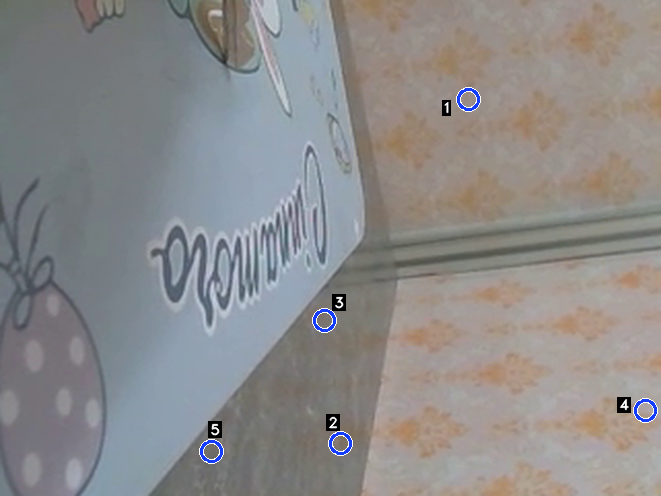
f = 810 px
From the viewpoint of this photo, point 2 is 0.473 metres away.
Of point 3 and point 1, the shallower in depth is point 3.
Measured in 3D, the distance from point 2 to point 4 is 0.225 metres.
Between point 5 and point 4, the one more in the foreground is point 5.
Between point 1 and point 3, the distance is 0.393 metres.
